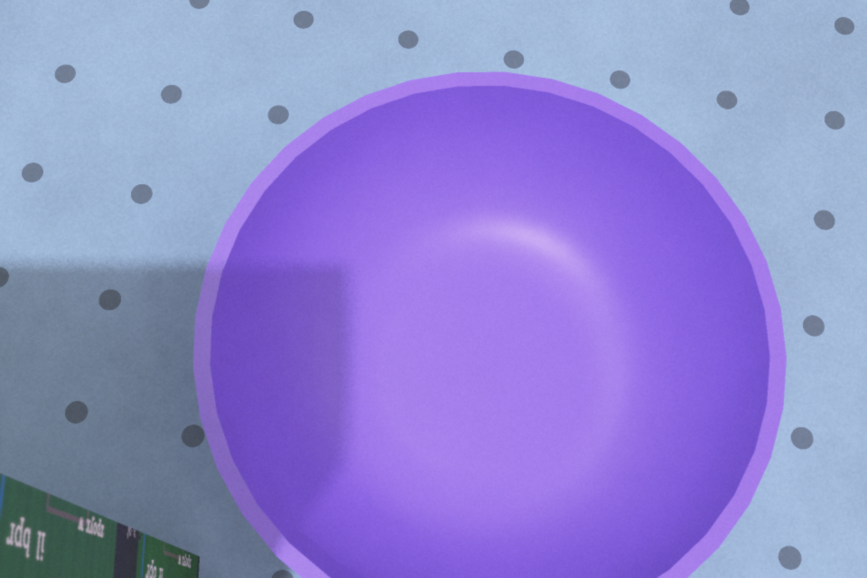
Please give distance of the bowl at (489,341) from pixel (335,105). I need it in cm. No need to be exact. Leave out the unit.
6
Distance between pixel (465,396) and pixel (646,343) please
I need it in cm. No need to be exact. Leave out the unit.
4
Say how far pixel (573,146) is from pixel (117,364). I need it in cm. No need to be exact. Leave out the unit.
10
